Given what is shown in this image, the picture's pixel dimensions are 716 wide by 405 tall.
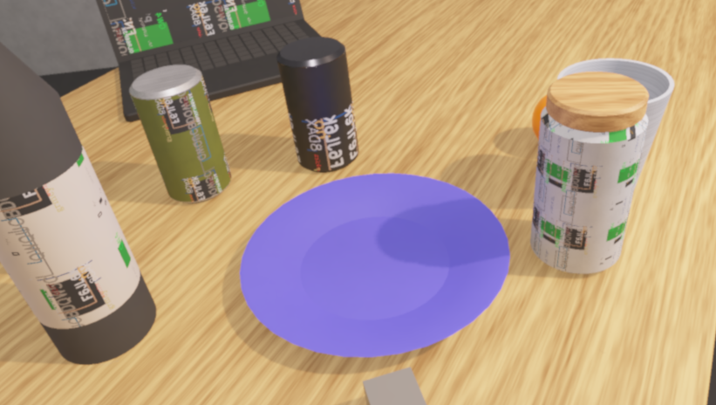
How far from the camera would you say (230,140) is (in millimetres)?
668

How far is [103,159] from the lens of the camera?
0.67 metres

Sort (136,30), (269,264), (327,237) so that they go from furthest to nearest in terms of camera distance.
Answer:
(136,30)
(327,237)
(269,264)

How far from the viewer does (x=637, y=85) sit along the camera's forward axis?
0.38m

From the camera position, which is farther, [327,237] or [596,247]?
[327,237]

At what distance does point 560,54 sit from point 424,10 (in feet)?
0.91

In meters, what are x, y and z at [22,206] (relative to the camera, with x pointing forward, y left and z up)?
(0.338, 0.198, -0.002)

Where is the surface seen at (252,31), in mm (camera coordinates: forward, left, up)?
(923, 170, 274)

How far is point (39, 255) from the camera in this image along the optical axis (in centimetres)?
35.9

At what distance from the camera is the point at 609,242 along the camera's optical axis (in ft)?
1.36

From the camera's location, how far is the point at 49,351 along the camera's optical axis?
0.44m

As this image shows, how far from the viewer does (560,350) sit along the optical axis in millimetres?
385

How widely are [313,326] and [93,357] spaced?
0.531 ft

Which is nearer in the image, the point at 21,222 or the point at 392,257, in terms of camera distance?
the point at 21,222

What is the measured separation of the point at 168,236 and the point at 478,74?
43.3 cm

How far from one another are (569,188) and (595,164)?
26 millimetres

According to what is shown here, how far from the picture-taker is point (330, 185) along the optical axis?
53.8 cm
